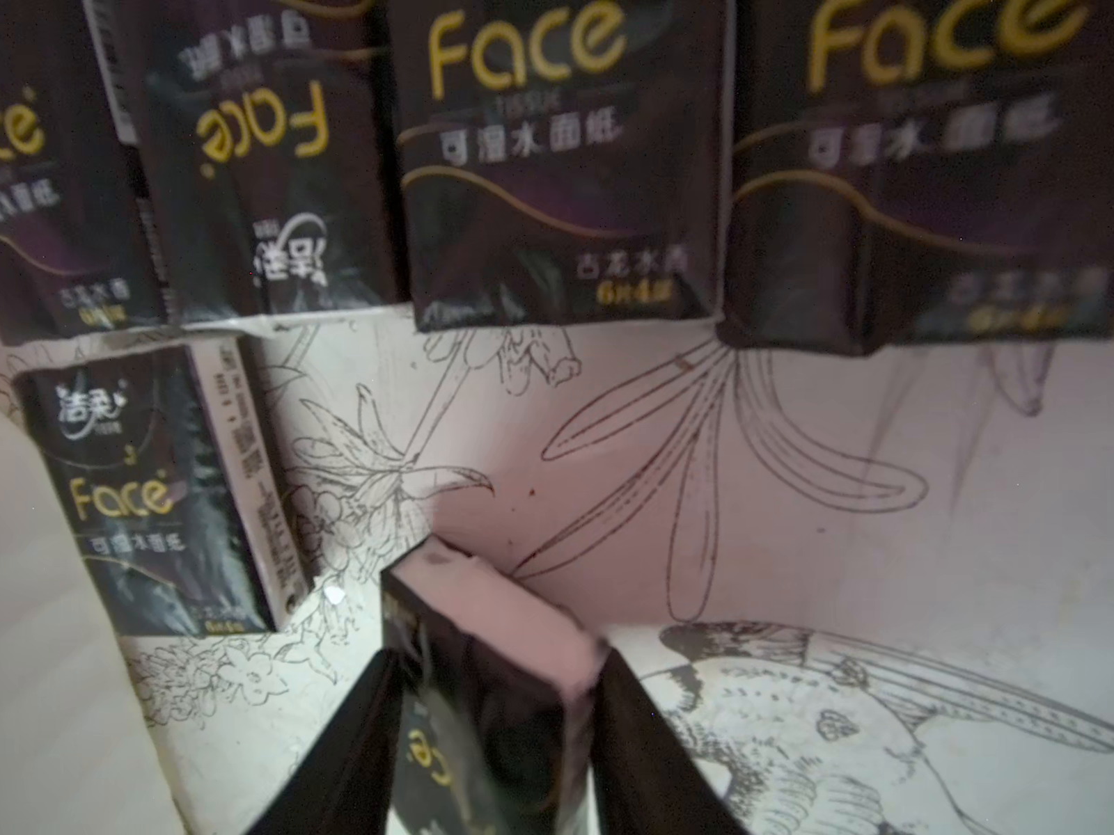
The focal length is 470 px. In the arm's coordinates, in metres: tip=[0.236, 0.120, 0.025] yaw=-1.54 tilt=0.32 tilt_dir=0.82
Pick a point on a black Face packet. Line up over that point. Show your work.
Black Face packet: pixel (487, 730)
Spot straight below the gripper: (497, 676)
Offset right in the picture ≈ 0.001 m
Offset up in the picture ≈ 0.000 m
Picture right, in the arm's axes = (cos(yaw), sin(yaw)) = (cos(-1.54), sin(-1.54)) = (0.031, -1.000)
Picture up, in the arm's axes = (-sin(yaw), cos(yaw)) = (1.000, 0.031)
Move = offset right * picture right + offset up * picture up = 0.001 * (0.031, -1.000) + 0.000 * (1.000, 0.031) = (0.000, -0.001) m
Goal = tip + move = (0.236, 0.120) + (0.000, -0.001) = (0.236, 0.119) m
Length of the move = sqrt(0.000^2 + (-0.001)^2) = 0.001 m
Lined up already (within 0.02 m)? 0.001 < 0.02, so yes
